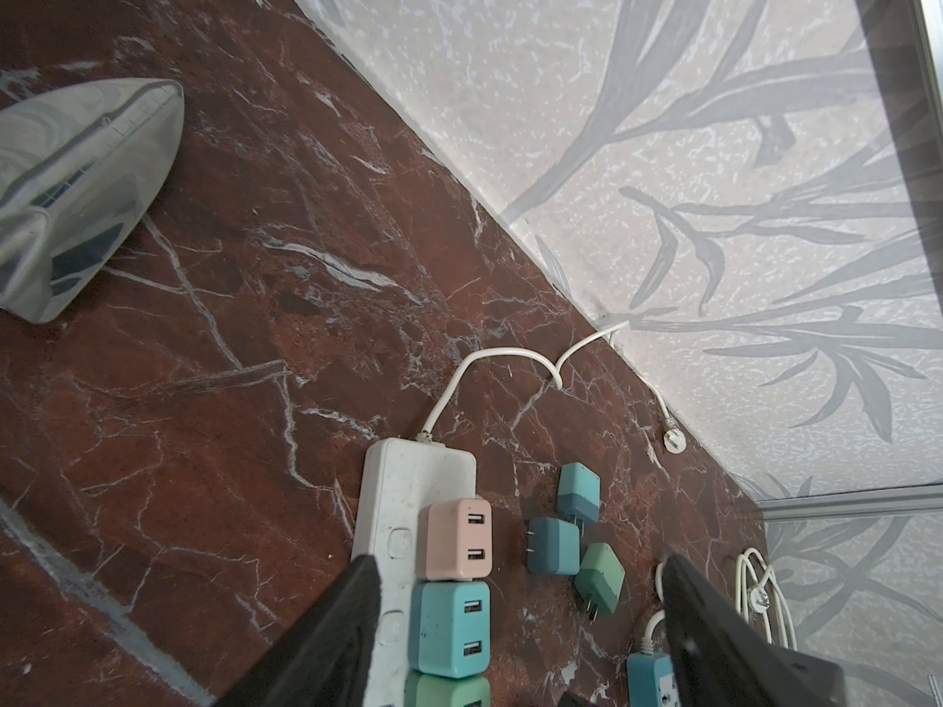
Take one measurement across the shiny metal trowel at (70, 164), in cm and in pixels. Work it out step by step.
Actual size ≈ 10.8 cm
Edge pixels: (70, 86), (70, 300)
Size in the image = 300 - 86 = 214 px
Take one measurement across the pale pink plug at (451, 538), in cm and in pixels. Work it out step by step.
Actual size ≈ 3.9 cm
Edge pixels: (427, 539), (491, 538)
Size in the image = √((491 - 427)² + (539 - 538)²) = 64 px
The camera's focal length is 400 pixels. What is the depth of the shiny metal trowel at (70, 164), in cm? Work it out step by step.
Distance from the camera = focal length · actual size / size in the image = 400 · 10.8 / 214 = 20.2 cm
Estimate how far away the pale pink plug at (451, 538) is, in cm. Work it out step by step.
Distance from the camera = focal length · actual size / size in the image = 400 · 3.9 / 64 = 24.4 cm
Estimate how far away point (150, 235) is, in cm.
23.0
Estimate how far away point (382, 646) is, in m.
0.223
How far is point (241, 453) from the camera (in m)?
0.229
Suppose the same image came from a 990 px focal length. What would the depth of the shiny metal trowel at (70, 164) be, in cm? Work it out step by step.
Distance from the camera = focal length · actual size / size in the image = 990 · 10.8 / 214 = 50.0 cm
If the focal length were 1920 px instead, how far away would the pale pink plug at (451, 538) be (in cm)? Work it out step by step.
Distance from the camera = focal length · actual size / size in the image = 1920 · 3.9 / 64 = 117.0 cm
